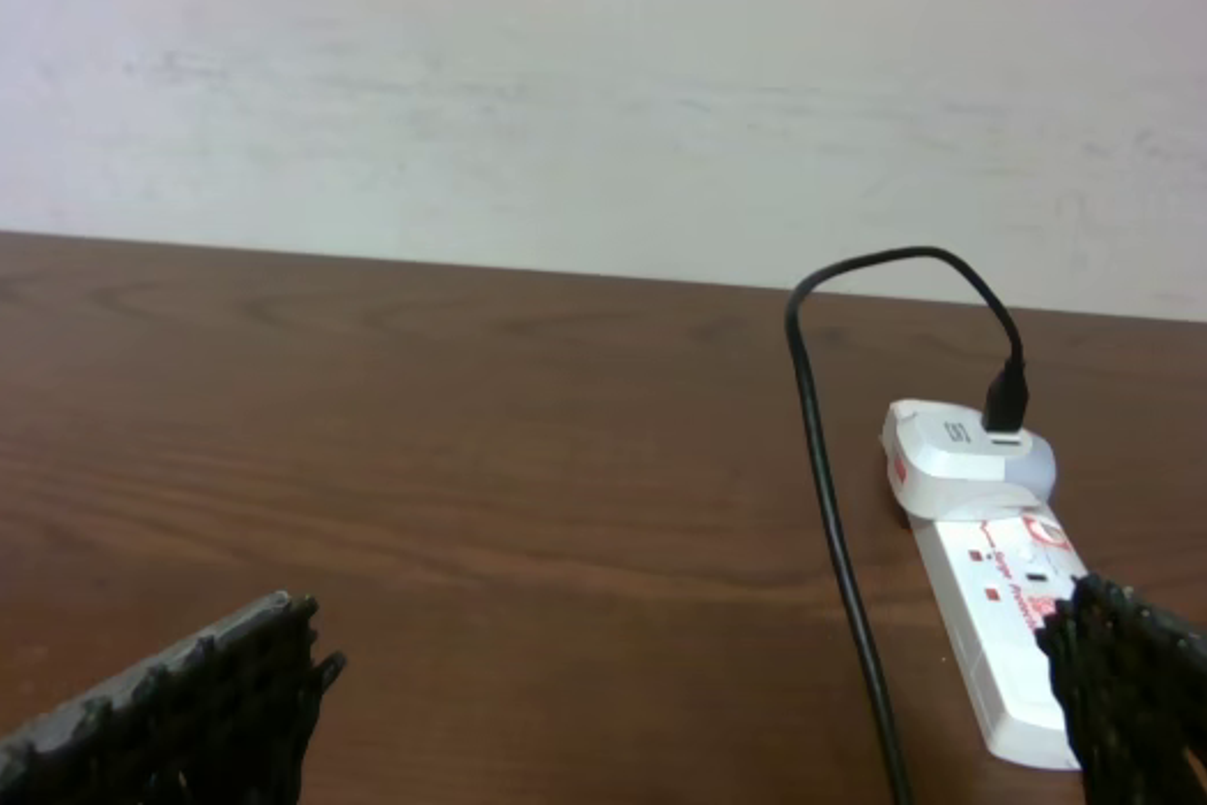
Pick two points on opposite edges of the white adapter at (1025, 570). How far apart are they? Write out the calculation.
True span ≈ 6.2 cm
Endpoints: (939, 602), (1075, 552)
Span in pixels = sqrt((1075 - 939)^2 + (602 - 552)^2) = 145 px
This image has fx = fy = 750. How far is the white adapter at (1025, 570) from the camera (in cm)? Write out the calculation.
Distance from the camera = focal length * true span / span in pixels = 750 * 6.2 / 145 = 32.1 cm
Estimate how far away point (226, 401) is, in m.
0.427
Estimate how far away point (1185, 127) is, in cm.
52.0
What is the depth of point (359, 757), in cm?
24.8
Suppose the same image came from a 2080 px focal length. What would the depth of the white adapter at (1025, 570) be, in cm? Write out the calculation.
Distance from the camera = focal length * true span / span in pixels = 2080 * 6.2 / 145 = 88.9 cm
